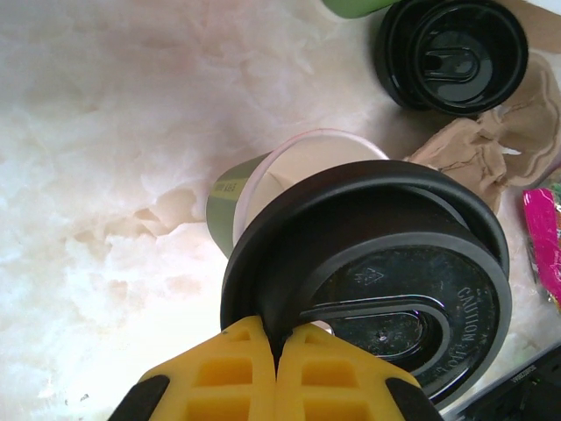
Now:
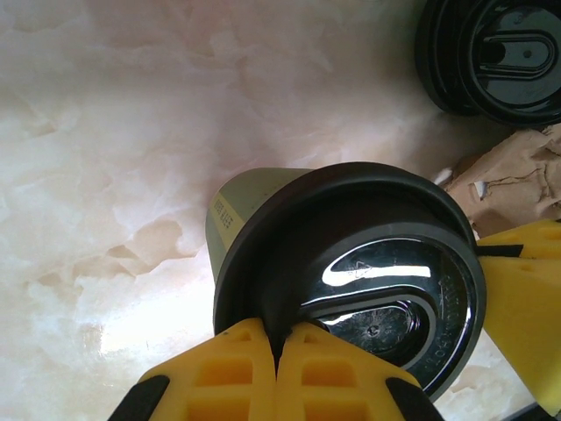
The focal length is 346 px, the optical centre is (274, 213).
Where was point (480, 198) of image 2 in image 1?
hidden
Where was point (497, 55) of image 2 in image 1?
[435, 64]
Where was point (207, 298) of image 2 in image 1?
[216, 260]
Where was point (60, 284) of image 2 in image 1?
[92, 241]
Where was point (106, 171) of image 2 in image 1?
[136, 144]
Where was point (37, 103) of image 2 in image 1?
[85, 87]
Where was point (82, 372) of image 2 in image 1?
[107, 326]
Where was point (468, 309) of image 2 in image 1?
moved
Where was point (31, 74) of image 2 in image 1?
[82, 65]
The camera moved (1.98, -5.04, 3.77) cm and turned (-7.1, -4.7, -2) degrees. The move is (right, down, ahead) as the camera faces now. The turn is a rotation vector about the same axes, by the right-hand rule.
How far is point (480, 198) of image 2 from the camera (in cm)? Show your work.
In image 1: hidden, so can't triangulate
Depth ≈ 26.6 cm
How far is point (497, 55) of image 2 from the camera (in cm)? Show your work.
In image 1: (435, 64)
Lens distortion: small
Without the rotation = (435, 64) rotated by (7.1, 4.7, 2) degrees = (490, 9)
Disparity in y = 9 − 55 = -46 px
Pixels from centre = 9 − 213 = -204 px
Depth = (focal length × move down − pixels from centre × move ahead) / disparity = (346 × (-5.04) − (-204) × 3.77) / (-46) = (-1743.84 − (-769.08)) / (-46) = -974.76 / (-46) = 21.2 cm
